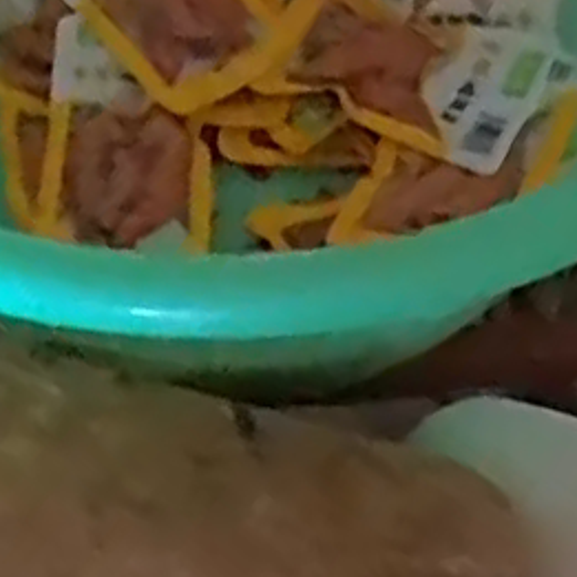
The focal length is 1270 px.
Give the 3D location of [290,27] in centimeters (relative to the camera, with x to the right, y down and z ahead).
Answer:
(0.1, -12.9, 62.2)

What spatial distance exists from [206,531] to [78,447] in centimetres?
5.2

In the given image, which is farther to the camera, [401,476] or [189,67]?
[189,67]

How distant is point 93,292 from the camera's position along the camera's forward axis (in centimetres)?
37.6

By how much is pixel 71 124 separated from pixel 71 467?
0.243 meters

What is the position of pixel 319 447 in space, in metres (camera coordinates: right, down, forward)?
(0.010, 0.051, 0.419)

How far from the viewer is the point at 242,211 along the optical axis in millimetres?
608

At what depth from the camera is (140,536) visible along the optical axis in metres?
0.402

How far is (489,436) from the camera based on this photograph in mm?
480

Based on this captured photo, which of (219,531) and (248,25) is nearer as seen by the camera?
(219,531)

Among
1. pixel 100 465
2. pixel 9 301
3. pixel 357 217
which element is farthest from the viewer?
pixel 357 217

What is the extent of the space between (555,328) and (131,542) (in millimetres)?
255

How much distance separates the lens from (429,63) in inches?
24.17

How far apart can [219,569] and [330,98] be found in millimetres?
286

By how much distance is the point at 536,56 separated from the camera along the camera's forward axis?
23.48 inches

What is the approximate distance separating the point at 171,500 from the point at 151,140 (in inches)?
9.28

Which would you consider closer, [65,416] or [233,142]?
[65,416]

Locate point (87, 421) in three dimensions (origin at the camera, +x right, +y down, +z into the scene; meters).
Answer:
(-0.066, 0.043, 0.423)

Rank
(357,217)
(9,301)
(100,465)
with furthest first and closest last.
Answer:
(357,217), (100,465), (9,301)

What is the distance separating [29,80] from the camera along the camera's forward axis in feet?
2.036

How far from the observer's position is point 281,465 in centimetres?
41.5

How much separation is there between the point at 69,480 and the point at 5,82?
0.280 metres

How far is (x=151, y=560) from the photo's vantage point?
0.397m
